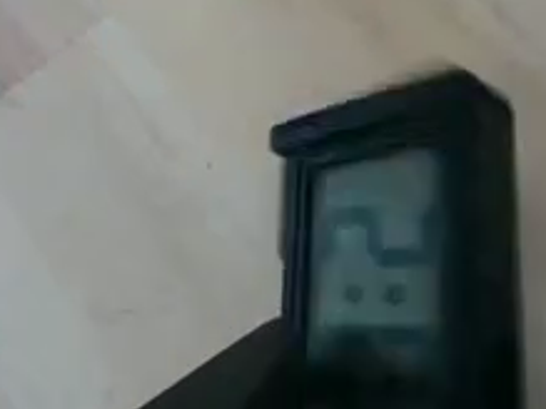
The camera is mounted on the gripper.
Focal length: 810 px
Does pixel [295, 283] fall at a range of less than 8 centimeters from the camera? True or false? False
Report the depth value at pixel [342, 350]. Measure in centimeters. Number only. 10.6
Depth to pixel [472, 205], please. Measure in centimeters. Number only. 10.2
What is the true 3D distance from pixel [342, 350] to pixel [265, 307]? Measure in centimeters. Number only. 2.4
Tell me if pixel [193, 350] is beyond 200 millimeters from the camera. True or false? False
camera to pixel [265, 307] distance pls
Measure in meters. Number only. 0.127
